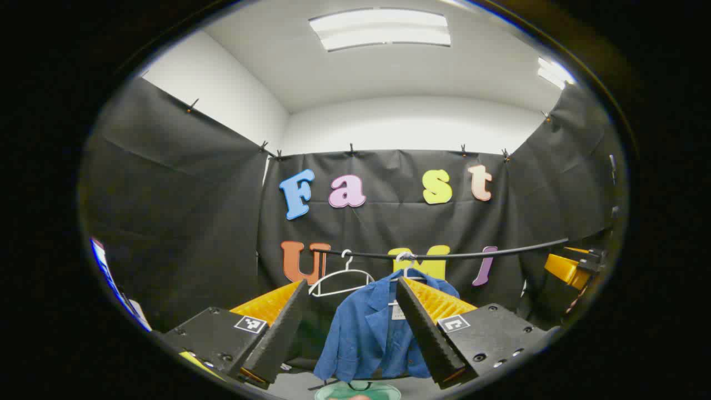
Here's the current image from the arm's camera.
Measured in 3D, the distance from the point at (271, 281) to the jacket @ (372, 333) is 78 cm.
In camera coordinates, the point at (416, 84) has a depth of 159 cm.
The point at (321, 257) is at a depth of 87 cm.
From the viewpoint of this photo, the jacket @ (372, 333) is 35 cm away.
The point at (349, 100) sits 201 cm from the camera.
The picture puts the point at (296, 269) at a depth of 89 cm.
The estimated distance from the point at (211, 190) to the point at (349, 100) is 211 cm.
